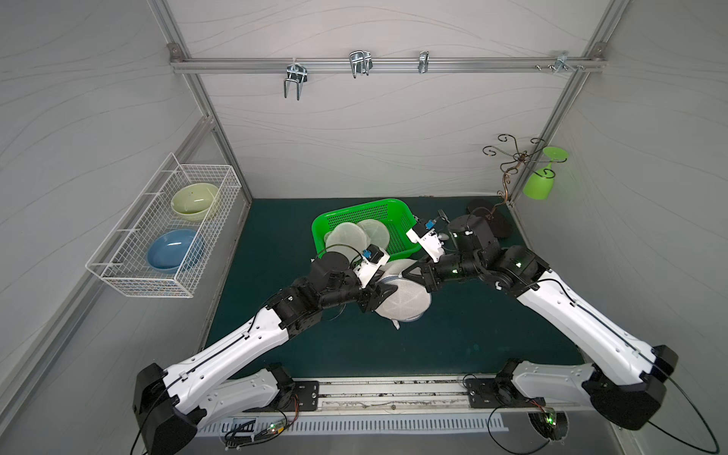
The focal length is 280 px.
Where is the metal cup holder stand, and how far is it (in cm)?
(523, 157), 91.8 cm
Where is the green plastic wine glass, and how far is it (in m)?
(540, 185), 0.966 m
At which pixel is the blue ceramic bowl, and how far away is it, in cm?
(165, 253), 65.6 cm
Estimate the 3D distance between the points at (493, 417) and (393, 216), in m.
0.70
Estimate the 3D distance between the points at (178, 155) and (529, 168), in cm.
124.2
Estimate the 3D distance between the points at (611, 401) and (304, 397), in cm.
66.3
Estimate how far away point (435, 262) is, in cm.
58.2
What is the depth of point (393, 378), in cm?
78.7
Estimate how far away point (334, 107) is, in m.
0.95
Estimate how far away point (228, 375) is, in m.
0.45
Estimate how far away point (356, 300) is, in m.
0.61
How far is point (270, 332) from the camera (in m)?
0.48
